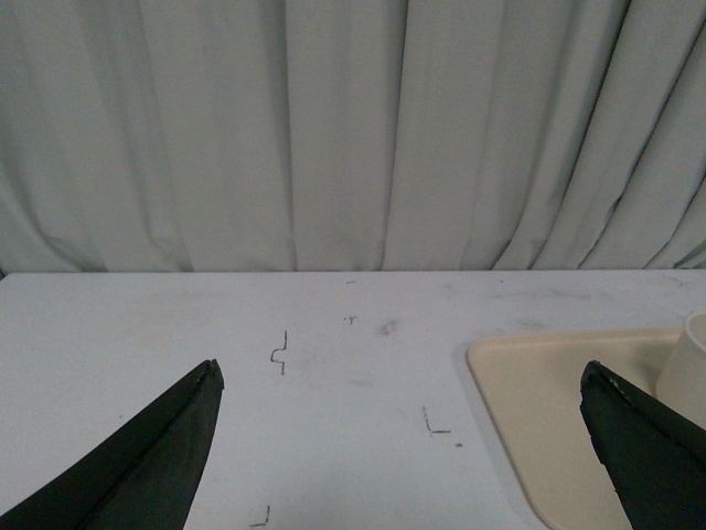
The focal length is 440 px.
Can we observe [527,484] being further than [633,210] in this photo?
No

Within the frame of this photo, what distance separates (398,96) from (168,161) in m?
0.271

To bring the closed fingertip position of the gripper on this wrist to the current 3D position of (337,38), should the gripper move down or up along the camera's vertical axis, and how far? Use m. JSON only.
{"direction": "up", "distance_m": 0.252}

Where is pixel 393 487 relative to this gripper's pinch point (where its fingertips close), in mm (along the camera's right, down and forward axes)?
(23, 149, 244)

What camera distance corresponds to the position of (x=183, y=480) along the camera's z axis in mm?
83

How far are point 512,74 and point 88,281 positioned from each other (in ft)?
1.942

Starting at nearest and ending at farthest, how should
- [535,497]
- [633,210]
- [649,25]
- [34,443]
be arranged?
[535,497] < [34,443] < [649,25] < [633,210]

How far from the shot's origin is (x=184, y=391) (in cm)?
8.5

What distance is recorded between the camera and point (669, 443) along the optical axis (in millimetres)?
75

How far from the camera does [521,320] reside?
1.759 feet

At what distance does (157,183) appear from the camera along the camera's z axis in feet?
1.725

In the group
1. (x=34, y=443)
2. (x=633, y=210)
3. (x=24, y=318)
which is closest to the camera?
(x=34, y=443)

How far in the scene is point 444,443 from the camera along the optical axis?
38.2cm

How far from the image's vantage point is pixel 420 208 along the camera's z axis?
55.4cm

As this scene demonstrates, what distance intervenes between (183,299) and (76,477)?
1.723 ft

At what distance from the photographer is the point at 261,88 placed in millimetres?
464

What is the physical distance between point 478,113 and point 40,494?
504 millimetres

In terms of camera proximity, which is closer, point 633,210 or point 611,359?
point 611,359

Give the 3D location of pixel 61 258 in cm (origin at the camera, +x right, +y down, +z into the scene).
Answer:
(-39.7, -1.7, 59.4)

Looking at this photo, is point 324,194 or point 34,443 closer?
point 34,443

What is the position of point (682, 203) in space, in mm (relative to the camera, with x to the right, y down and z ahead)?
(425, -88, 563)

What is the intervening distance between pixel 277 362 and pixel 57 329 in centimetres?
26.8

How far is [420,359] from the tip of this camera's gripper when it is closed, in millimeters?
385

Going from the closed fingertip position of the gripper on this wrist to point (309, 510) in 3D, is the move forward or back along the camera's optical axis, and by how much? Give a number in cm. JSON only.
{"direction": "forward", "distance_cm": 22.7}

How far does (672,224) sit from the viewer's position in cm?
58.4

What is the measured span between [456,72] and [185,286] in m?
0.422

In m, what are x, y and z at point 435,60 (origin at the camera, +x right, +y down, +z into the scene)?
(0.084, -0.215, 0.446)
